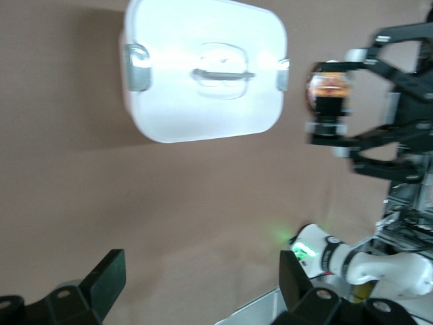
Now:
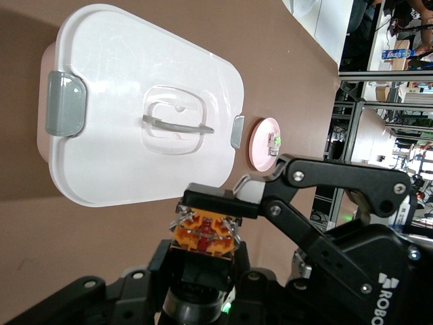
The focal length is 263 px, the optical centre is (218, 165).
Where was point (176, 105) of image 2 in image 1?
[220, 58]
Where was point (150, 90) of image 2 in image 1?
[196, 47]
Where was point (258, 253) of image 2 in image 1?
[329, 202]
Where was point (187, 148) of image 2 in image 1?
[234, 94]
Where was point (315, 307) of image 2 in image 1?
on the gripper
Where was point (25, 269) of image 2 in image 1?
[131, 196]
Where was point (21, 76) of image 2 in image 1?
[110, 55]
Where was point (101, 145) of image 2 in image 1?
[165, 95]
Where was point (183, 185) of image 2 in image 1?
[234, 126]
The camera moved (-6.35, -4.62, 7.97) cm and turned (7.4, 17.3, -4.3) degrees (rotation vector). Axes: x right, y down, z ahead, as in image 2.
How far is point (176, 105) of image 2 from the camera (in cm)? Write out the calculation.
Match in image 1: (220, 58)
Lens distortion: small
Corrected for the turn = (220, 58) rotated by (-7.4, -17.3, 4.3) degrees = (147, 90)
Shift in x = 147 - 176 = -29 px
Pixels from centre = 147 - 218 = -71 px
Depth = (focal length · move right - pixels from centre · move ahead) / shift = (263 · (-6.35) - (-71) · 7.97) / (-29) = (-1670.05 - (-565.87)) / (-29) = -1104.18 / (-29) = 38.1 cm
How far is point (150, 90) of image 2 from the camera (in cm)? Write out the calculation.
Match in image 1: (196, 47)
Lens distortion: small
Corrected for the turn = (196, 47) rotated by (-7.4, -17.3, 4.3) degrees = (123, 75)
Shift in x = 123 - 150 = -27 px
Pixels from centre = 123 - 218 = -95 px
Depth = (focal length · move right - pixels from centre · move ahead) / shift = (263 · (-6.35) - (-95) · 7.97) / (-27) = (-1670.05 - (-757.15)) / (-27) = -912.9 / (-27) = 33.8 cm
